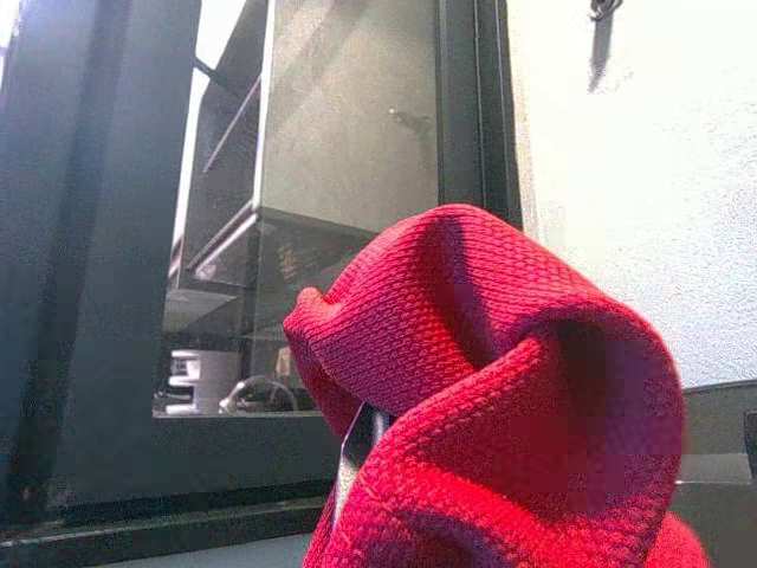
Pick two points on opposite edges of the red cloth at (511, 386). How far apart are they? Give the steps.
True size ≈ 6.2 cm
Endpoints: (308, 386), (678, 386)
Apparent size = 678 − 308 = 370 px
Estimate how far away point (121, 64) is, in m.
0.388
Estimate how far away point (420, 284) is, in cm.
7.1
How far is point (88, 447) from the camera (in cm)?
33.4
